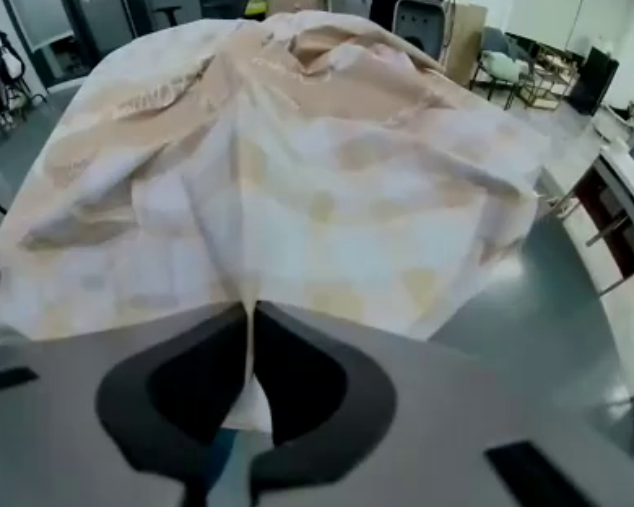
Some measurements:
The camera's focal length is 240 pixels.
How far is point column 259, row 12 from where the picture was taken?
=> 1.43 m
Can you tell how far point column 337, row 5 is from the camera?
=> 1.32 m
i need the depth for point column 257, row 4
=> 1.43 m
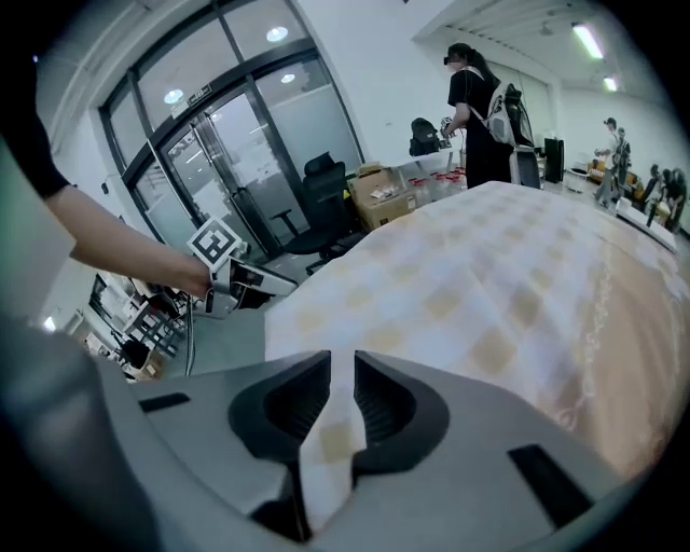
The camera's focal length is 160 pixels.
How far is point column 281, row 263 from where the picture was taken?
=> 2.34 m
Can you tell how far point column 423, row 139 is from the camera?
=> 1.27 m
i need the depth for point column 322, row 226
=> 1.55 m
